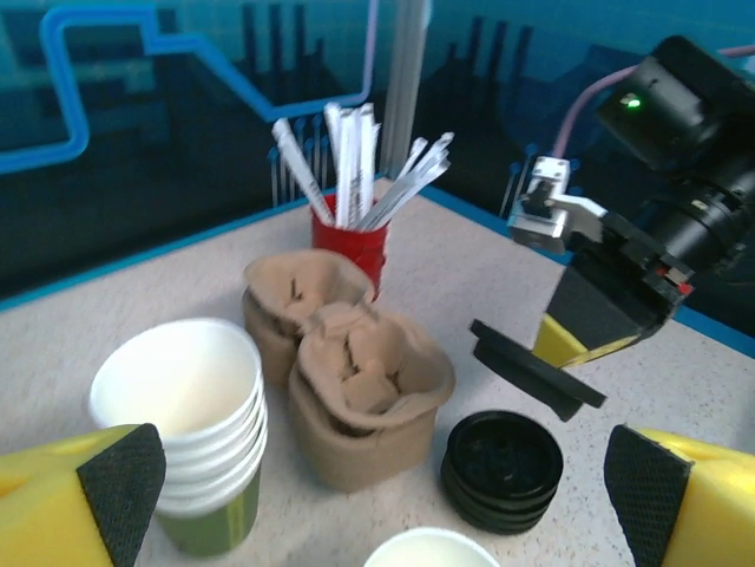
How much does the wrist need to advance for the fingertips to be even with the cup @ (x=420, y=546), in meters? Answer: 0.10 meters.
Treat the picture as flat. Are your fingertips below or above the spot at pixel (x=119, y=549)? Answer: Above.
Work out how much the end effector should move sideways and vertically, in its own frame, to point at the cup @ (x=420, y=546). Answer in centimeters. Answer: Right: 2 centimeters, down: 18 centimeters.
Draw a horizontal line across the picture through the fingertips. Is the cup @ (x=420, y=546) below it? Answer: Yes.
